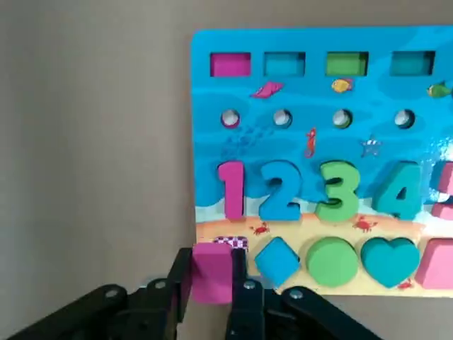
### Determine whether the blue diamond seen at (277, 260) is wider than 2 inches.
no

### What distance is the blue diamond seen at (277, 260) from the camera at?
It's roughly 18.8 centimeters from the lens.

